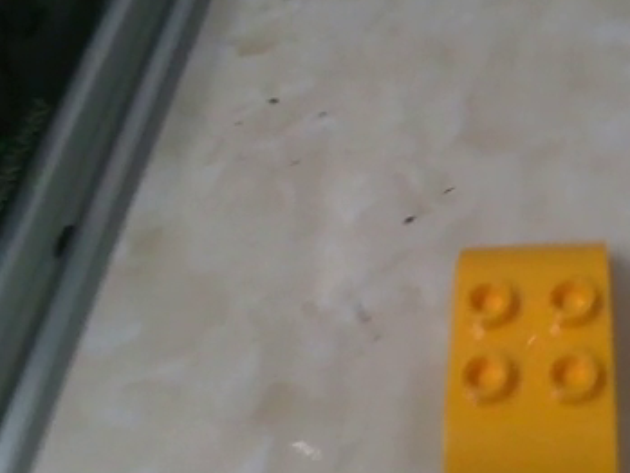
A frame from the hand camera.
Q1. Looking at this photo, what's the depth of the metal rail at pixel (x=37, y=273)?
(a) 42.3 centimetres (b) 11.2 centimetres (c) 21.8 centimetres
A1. c

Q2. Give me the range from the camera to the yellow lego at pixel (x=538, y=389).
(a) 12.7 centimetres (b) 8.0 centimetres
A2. a

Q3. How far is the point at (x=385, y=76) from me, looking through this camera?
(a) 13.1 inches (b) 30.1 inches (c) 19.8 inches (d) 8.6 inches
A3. d

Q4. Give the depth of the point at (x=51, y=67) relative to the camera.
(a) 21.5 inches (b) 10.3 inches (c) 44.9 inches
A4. b

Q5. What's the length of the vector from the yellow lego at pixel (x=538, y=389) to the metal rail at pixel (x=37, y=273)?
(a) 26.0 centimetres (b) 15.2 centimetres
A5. b

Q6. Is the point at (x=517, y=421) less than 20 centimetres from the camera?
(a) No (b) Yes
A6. b

